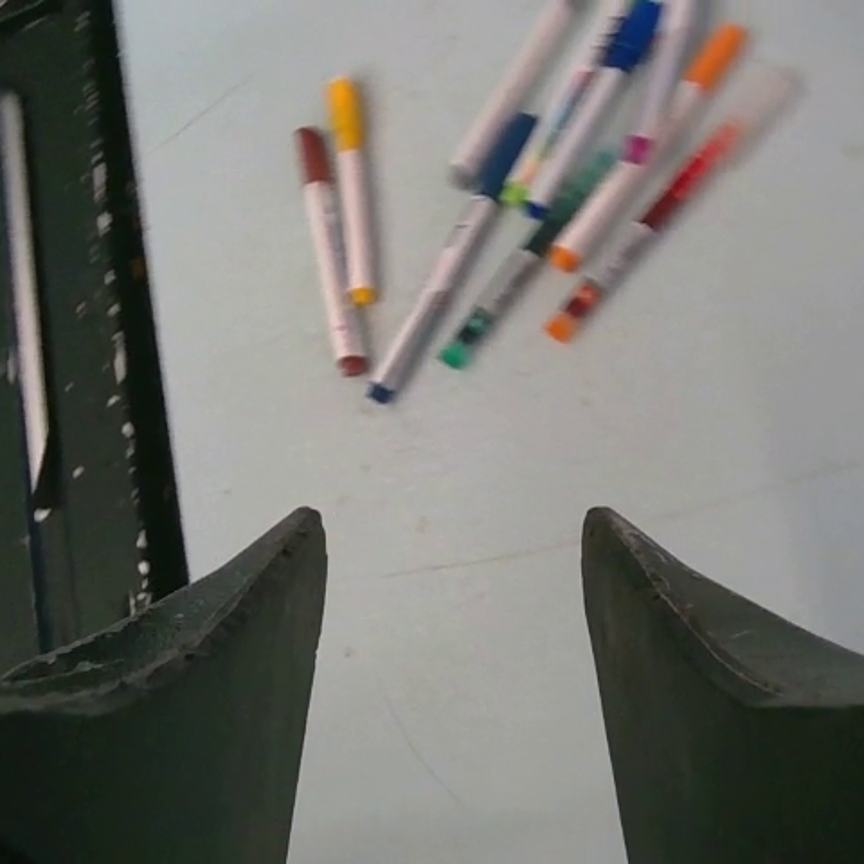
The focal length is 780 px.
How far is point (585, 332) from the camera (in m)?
0.32
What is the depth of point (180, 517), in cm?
36.3
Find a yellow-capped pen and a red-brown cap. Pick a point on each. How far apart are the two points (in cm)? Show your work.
Yellow-capped pen: pixel (344, 99), depth ≈ 35.7 cm
Red-brown cap: pixel (306, 135), depth ≈ 36.2 cm
Offset across the image ≈ 2.4 cm
Depth offset = 36.2 − 35.7 = 0.5 cm
Distance = √(offset across the image² + depth offset²) = √(2.4² + 0.5²) = 2.5 cm
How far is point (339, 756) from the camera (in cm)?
32.5
